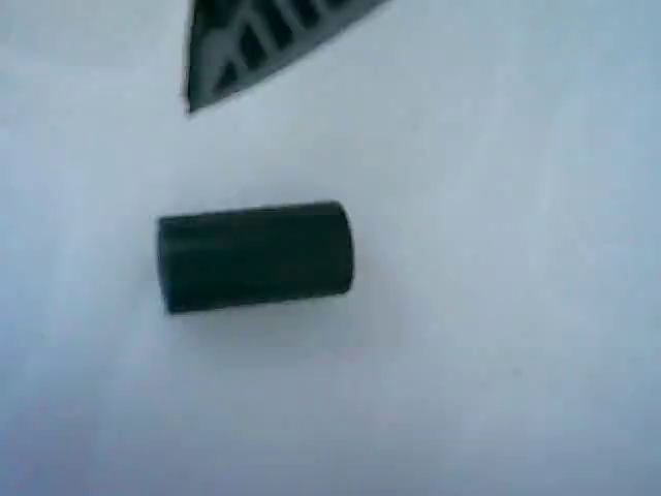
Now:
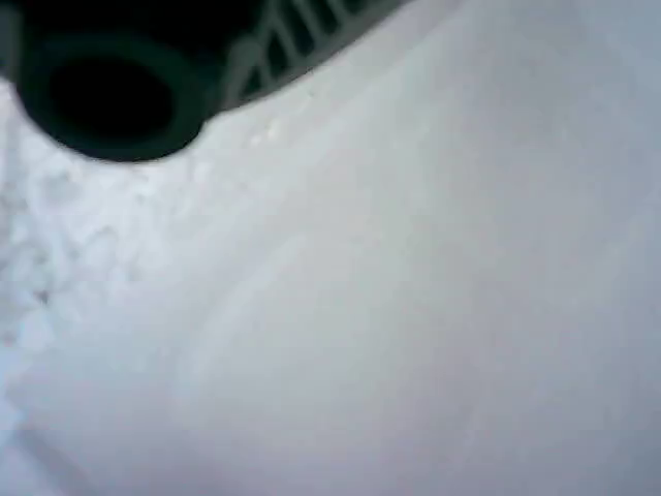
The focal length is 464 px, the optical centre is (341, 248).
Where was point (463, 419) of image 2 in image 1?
out of view
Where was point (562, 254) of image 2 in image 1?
out of view
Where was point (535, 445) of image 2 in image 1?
out of view
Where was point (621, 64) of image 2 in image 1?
out of view
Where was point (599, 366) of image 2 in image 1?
out of view
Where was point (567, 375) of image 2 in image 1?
out of view
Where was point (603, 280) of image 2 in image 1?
out of view
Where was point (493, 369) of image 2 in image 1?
out of view
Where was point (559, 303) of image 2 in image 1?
out of view
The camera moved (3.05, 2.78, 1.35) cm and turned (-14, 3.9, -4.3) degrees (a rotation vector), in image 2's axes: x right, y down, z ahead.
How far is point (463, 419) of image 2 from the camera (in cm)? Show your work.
Same point in image 1: out of view, so can't triangulate
Depth by eye ≈ 25.0 cm
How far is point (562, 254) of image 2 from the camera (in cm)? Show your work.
Same point in image 1: out of view, so can't triangulate
Depth by eye ≈ 22.2 cm
